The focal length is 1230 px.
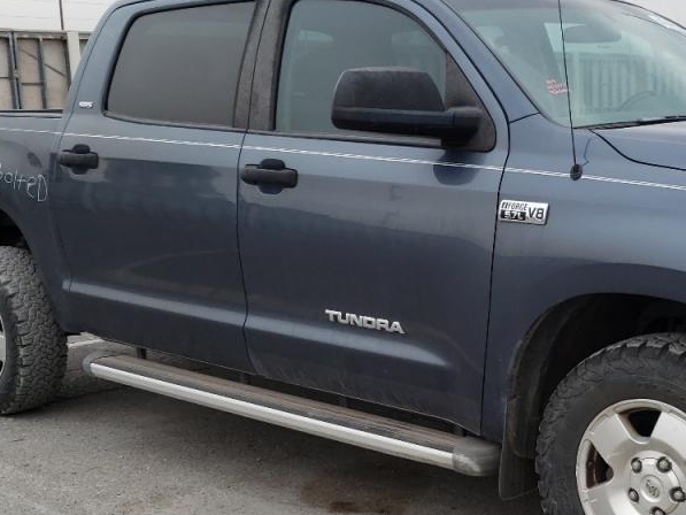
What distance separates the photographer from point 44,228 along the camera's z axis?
5.51 meters

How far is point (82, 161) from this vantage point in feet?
17.2

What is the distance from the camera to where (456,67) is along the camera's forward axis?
13.0 ft

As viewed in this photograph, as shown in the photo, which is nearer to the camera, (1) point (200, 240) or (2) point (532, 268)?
(2) point (532, 268)

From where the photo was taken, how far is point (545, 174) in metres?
3.65

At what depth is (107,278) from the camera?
521 centimetres

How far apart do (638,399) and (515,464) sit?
0.63 meters

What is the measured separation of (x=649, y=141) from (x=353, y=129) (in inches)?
36.2

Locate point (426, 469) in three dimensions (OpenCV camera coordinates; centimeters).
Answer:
(35, 88, 505)

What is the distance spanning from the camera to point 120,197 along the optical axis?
199 inches

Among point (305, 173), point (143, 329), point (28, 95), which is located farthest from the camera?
point (28, 95)

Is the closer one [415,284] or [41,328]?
[415,284]

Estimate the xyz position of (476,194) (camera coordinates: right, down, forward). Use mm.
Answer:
(411, -193, 3790)

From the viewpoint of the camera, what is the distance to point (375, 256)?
4.04 meters

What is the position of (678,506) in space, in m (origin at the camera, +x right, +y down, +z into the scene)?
(0.94, 0.69, 3.34)

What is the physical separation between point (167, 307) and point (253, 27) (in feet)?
3.71

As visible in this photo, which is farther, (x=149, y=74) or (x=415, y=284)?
(x=149, y=74)

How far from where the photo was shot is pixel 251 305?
4.54m

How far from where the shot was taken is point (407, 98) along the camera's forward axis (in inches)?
147

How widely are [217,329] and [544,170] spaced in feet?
5.16

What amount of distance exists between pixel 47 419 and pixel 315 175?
7.81ft

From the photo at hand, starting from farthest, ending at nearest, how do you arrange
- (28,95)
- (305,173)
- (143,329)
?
1. (28,95)
2. (143,329)
3. (305,173)

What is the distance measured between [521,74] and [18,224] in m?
2.70
